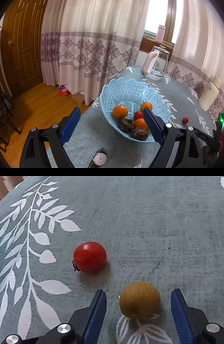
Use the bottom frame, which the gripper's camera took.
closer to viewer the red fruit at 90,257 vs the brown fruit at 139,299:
The brown fruit
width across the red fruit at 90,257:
3 centimetres
